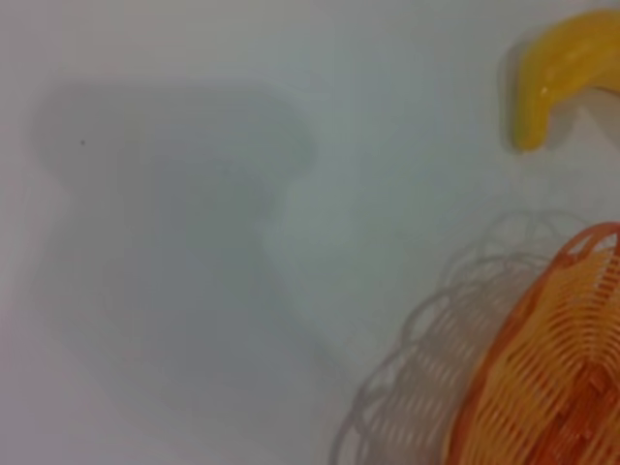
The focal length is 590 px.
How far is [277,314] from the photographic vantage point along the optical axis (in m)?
0.23

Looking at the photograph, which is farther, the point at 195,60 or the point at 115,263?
the point at 195,60

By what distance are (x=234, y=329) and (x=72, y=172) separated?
0.282 ft

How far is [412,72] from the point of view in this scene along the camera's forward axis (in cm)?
30.4

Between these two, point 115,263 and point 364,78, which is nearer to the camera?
point 115,263

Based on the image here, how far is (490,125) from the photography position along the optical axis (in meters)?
0.31

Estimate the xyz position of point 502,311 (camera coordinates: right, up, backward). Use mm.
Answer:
(89, -34, -265)

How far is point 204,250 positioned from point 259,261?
2.2 cm

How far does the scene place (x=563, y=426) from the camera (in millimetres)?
238

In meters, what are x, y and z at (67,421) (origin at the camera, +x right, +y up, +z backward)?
(-0.077, -0.061, -0.195)

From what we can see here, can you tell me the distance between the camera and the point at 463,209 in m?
0.28

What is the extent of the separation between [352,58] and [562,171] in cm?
12.4

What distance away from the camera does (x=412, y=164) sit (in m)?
0.28

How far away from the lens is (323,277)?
246mm

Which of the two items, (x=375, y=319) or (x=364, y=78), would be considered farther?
(x=364, y=78)

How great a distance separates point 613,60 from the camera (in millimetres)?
315

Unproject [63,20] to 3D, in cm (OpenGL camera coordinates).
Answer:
(-10.0, 8.9, -24.8)

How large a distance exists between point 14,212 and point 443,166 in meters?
0.19

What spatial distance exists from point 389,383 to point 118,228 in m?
0.12

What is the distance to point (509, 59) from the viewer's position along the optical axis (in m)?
0.33

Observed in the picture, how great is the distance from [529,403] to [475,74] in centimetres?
17.3
